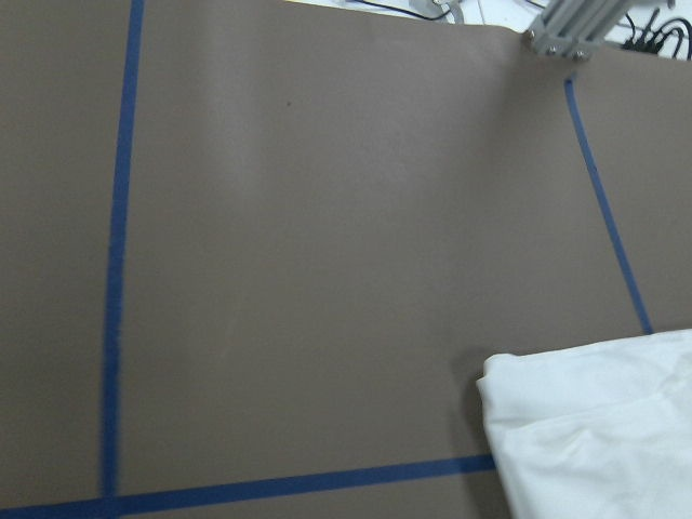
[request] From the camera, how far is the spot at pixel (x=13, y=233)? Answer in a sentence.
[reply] The camera's distance to the spot at pixel (x=13, y=233) comes out to 0.315 meters.
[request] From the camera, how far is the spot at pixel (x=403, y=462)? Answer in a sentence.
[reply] The camera's distance to the spot at pixel (x=403, y=462) comes out to 0.317 meters.
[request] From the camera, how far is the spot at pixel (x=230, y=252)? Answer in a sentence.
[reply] The camera's distance to the spot at pixel (x=230, y=252) comes out to 0.345 meters.
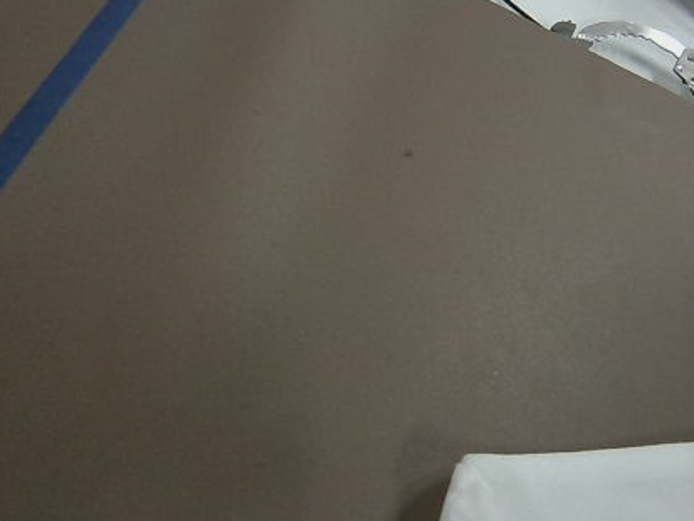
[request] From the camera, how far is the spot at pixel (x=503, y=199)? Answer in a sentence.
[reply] The camera's distance to the spot at pixel (x=503, y=199) comes out to 0.307 meters.
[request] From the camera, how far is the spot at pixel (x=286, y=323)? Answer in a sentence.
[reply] The camera's distance to the spot at pixel (x=286, y=323) comes out to 0.250 meters.
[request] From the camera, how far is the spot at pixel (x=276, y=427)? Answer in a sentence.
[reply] The camera's distance to the spot at pixel (x=276, y=427) comes out to 0.232 meters.
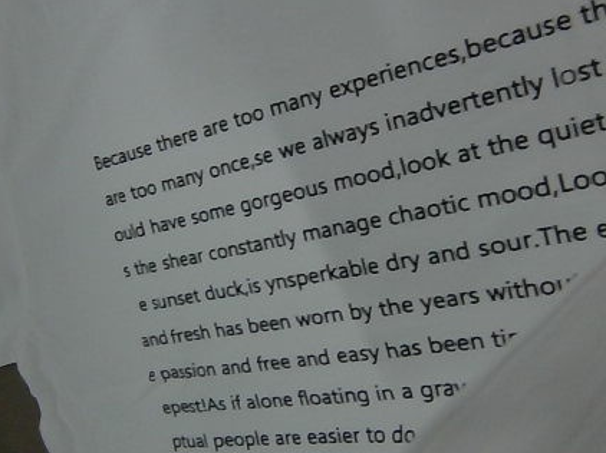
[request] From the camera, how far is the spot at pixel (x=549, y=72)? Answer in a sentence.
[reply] The camera's distance to the spot at pixel (x=549, y=72) comes out to 0.281 meters.
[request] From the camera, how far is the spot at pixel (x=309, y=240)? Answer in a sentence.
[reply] The camera's distance to the spot at pixel (x=309, y=240) comes out to 0.350 meters.
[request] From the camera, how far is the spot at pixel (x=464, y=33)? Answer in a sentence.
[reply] The camera's distance to the spot at pixel (x=464, y=33) comes out to 0.293 meters.
